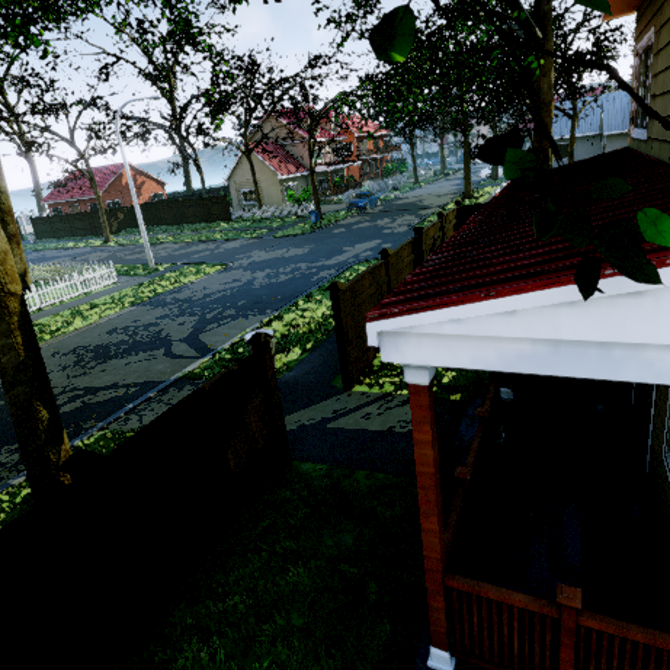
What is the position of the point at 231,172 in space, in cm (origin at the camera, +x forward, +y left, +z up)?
(4461, 1006, 1600)

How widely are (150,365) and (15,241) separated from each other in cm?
1571

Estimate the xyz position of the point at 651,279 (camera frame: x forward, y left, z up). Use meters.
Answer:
(1.67, -1.14, 0.20)

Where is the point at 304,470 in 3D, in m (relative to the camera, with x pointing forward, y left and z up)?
(7.31, 0.46, -2.06)

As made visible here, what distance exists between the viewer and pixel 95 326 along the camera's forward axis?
1683 cm

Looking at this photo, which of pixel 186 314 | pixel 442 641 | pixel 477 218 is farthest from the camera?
pixel 186 314

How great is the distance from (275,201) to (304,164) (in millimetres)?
5861

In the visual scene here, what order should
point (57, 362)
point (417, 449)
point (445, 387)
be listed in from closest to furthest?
point (417, 449) → point (445, 387) → point (57, 362)

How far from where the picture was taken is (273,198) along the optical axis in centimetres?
4382

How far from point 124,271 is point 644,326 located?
91.0 feet

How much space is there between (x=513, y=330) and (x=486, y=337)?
16 cm

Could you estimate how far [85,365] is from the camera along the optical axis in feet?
43.2

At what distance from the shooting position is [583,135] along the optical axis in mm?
43327

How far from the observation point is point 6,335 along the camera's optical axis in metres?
6.69

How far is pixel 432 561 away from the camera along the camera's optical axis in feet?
11.7

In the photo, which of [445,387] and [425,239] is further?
[425,239]

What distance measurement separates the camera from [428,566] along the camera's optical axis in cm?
361

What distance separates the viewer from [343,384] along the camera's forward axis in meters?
9.53

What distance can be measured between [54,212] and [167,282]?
153ft

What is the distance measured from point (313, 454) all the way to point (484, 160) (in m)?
6.87

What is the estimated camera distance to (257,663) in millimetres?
4543

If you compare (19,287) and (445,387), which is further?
(445,387)

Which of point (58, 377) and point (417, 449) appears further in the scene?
point (58, 377)
